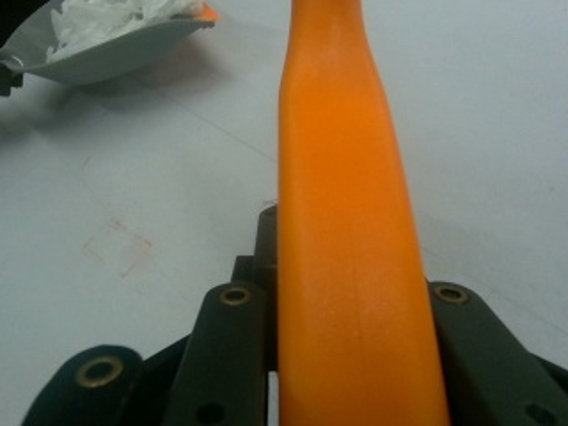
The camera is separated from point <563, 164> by 0.18 m.
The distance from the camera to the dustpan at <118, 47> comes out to 0.28 m.
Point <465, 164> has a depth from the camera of 0.20 m.
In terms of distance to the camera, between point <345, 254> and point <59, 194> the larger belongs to point <59, 194>.
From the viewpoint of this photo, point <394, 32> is 0.28 m away.
